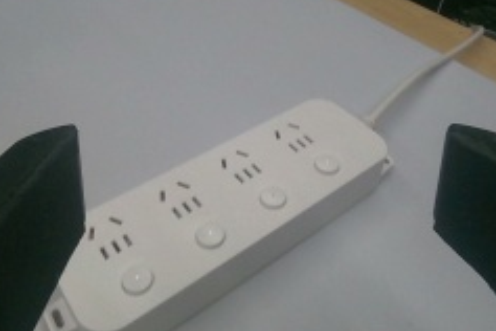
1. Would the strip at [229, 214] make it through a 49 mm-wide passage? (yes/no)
no
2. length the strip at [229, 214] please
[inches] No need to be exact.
8 in
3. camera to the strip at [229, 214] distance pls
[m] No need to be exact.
0.24 m
